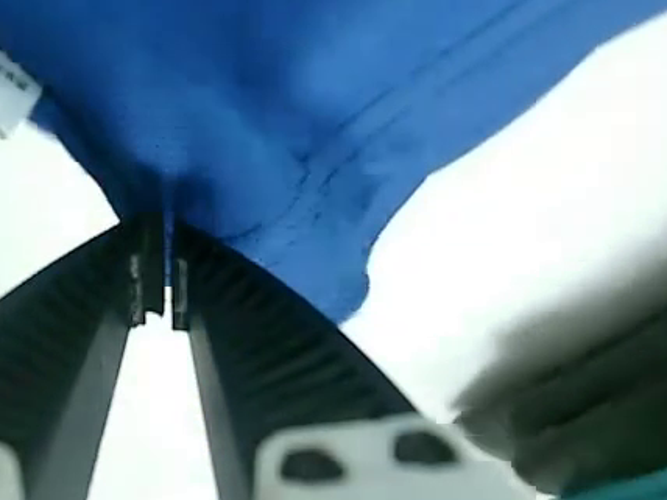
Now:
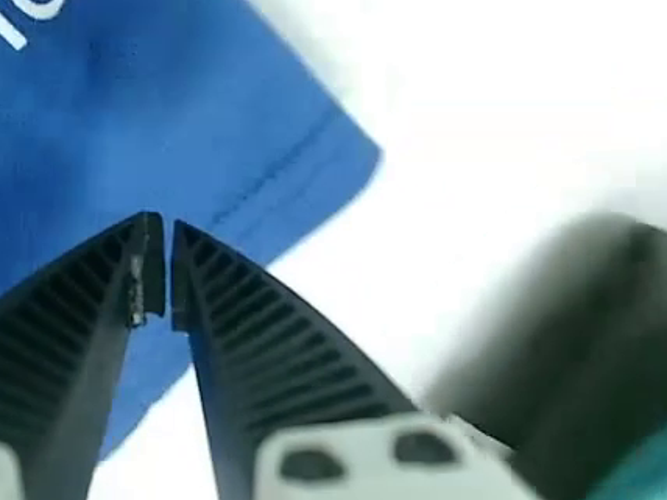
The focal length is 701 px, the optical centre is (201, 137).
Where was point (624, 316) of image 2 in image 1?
out of view
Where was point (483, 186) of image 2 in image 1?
out of view
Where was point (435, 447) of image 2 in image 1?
on the gripper
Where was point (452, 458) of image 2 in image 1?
on the gripper
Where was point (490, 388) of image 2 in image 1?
out of view
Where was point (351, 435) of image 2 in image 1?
on the gripper
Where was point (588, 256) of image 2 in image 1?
out of view
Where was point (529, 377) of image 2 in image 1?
out of view
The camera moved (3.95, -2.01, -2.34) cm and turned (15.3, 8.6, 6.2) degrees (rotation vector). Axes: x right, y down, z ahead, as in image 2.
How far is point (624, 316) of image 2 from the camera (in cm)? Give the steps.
Match in image 1: out of view, so can't triangulate
Estimated depth ≈ 17.2 cm
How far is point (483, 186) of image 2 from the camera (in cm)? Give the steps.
Match in image 1: out of view, so can't triangulate
Estimated depth ≈ 18.3 cm
